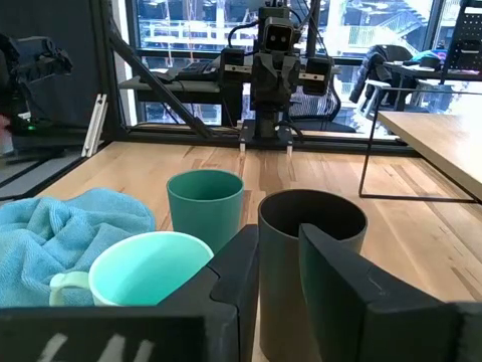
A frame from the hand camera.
Q: Splitting the picture with one vertical line so the black cup located at (292, 207) and the light turquoise mug located at (146, 266) land on different sides, which side gets the black cup located at (292, 207): right or left?
A: right
Q: If the black cup located at (292, 207) stays put and the light turquoise mug located at (146, 266) is nudged so they separate, which way is the light turquoise mug located at (146, 266) nudged, left or right, as the camera sees it?
A: left
